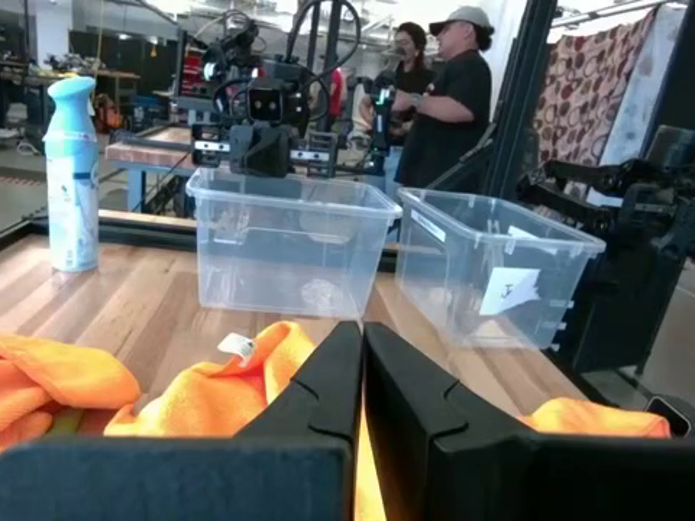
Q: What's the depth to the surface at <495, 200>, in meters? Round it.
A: Approximately 0.77 meters.
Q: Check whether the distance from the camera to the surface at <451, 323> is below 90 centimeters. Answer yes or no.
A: Yes.
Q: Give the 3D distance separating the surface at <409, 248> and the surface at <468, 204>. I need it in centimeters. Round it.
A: About 15 centimeters.
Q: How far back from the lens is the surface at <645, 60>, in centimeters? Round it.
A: Its depth is about 254 centimeters.
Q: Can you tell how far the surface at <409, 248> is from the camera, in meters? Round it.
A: The depth is 0.68 meters.
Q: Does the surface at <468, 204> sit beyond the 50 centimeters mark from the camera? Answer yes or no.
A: Yes.
